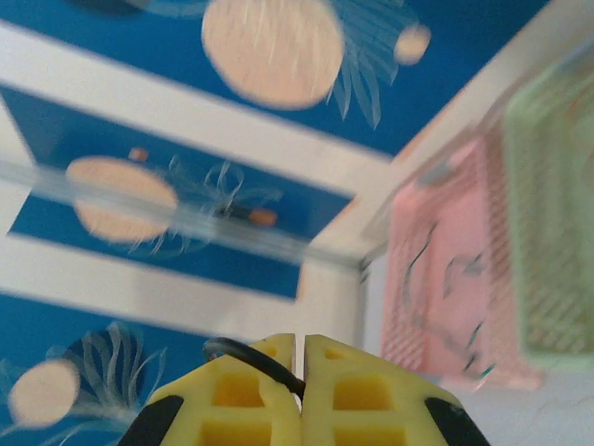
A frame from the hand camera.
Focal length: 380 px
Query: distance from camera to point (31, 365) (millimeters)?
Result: Estimated at 679 mm.
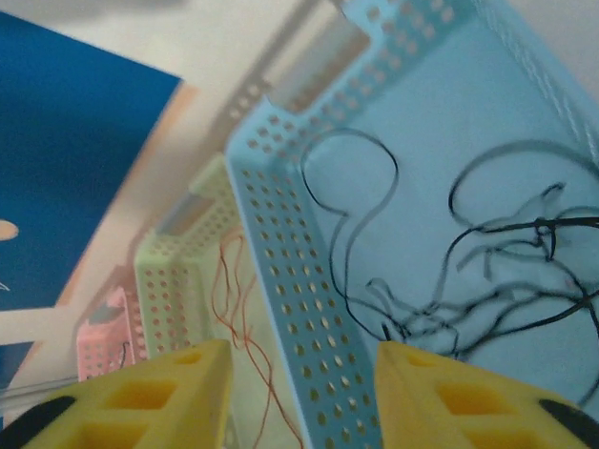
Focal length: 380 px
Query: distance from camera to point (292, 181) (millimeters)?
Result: Estimated at 347 mm.
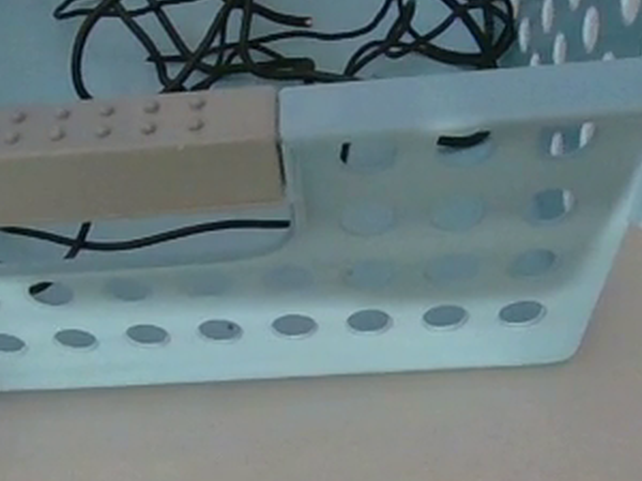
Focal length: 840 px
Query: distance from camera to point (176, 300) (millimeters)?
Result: Estimated at 152 mm.
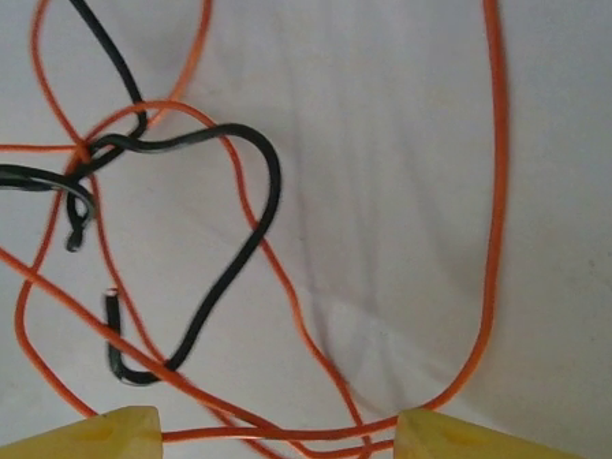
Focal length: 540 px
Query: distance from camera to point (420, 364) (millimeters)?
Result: Estimated at 106 mm.
